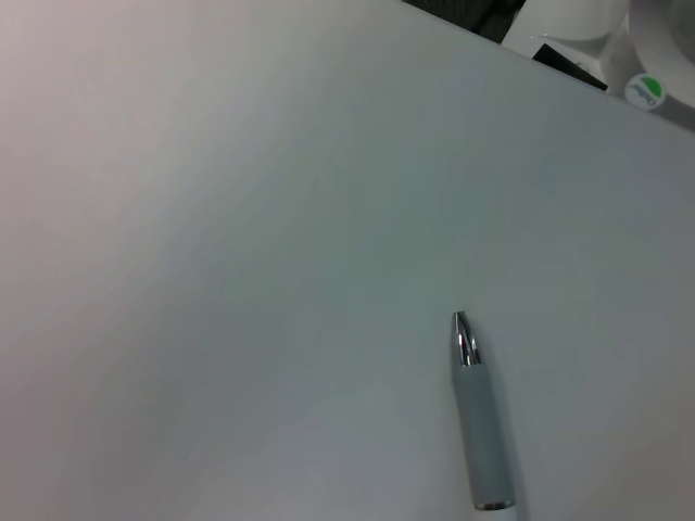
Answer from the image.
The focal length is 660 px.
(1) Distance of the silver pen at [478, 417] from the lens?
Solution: About 19.7 centimeters.
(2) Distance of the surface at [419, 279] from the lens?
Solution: About 21.0 centimeters.
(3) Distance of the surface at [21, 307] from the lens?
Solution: About 23.6 centimeters.
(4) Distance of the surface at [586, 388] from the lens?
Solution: About 19.6 centimeters.
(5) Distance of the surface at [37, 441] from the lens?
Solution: About 22.9 centimeters.
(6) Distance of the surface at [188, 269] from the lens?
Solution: About 22.6 centimeters.
